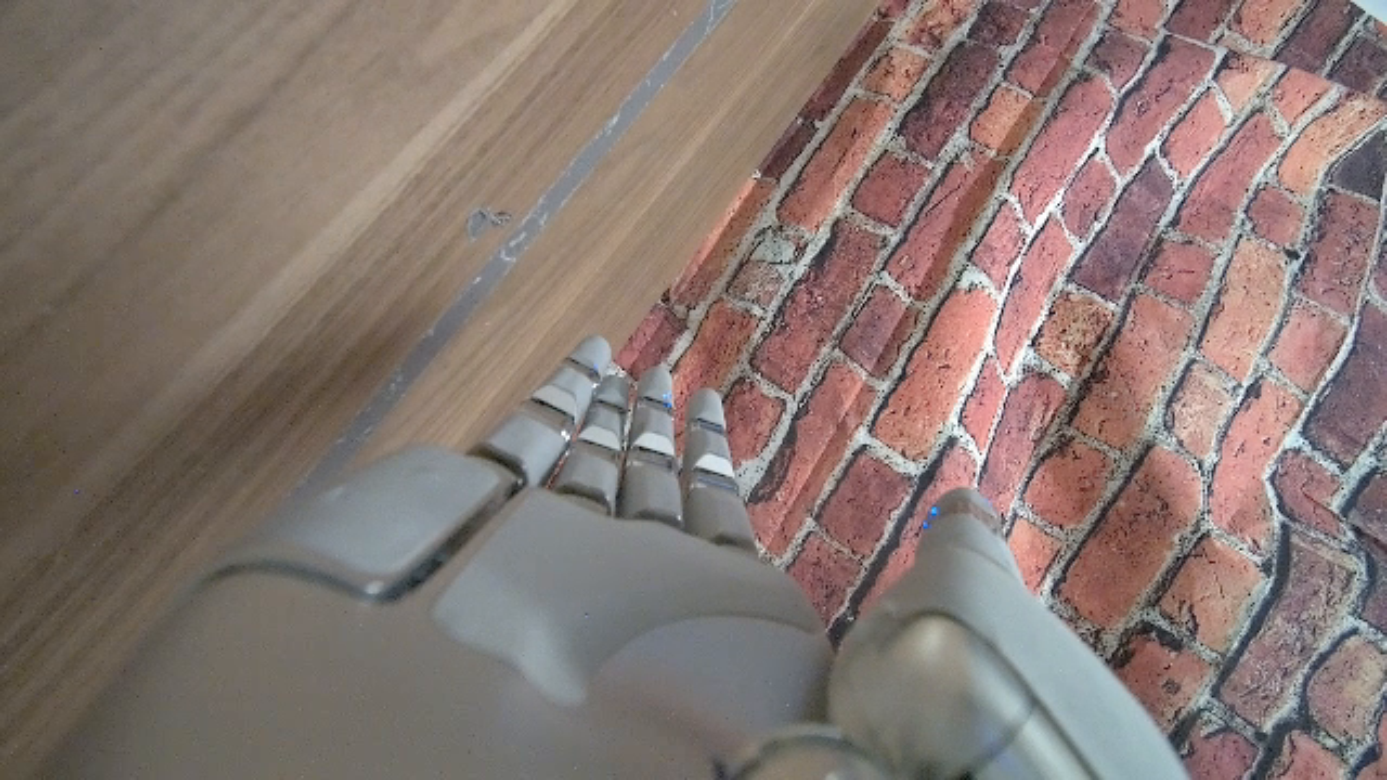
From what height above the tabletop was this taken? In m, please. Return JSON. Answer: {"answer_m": 0.138}
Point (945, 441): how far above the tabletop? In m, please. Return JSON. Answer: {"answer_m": 0.315}
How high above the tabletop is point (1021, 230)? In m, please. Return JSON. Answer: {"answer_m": 0.280}
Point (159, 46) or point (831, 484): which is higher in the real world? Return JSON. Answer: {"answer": "point (831, 484)"}
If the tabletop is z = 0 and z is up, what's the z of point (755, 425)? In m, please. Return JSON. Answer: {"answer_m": 0.157}
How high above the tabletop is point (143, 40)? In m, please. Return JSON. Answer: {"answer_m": 0.000}
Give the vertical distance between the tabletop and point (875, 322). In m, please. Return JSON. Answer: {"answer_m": 0.201}
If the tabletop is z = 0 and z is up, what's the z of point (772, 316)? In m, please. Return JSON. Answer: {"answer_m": 0.110}
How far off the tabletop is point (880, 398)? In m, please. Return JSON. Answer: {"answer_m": 0.244}
